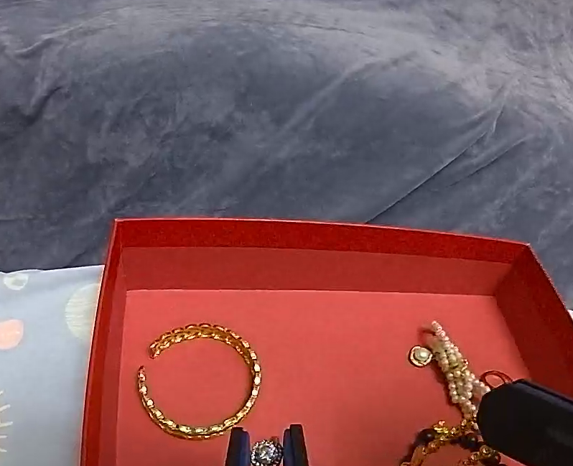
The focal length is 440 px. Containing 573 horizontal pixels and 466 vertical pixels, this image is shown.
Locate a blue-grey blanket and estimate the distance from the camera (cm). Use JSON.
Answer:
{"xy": [232, 66], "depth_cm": 58.5}

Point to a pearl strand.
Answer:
(454, 371)

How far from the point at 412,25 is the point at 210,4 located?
400 millimetres

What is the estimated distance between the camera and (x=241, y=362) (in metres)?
0.208

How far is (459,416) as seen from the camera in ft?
0.677

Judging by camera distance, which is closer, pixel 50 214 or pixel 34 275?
pixel 34 275

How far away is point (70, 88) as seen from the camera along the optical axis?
1.804 feet

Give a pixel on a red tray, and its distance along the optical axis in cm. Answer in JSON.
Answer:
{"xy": [311, 260], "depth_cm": 23.6}

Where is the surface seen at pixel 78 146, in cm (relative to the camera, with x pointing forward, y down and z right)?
(58.9, -13.8, -29.4)

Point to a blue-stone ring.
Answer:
[266,454]

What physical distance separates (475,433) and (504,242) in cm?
11.4

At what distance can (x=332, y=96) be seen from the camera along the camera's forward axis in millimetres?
614

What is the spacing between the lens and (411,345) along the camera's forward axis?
23.6 cm

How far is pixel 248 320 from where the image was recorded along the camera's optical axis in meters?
0.228

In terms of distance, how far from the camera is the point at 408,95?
63.2 cm

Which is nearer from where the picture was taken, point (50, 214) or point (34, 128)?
point (34, 128)

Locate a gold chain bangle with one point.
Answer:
(199, 382)

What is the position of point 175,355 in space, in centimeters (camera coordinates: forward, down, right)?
(20.4, 5.8, -5.4)

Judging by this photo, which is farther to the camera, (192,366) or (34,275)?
(34,275)

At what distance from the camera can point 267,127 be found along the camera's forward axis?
61.9 cm

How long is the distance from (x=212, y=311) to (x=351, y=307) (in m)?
0.078

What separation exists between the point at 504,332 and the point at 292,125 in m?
0.441
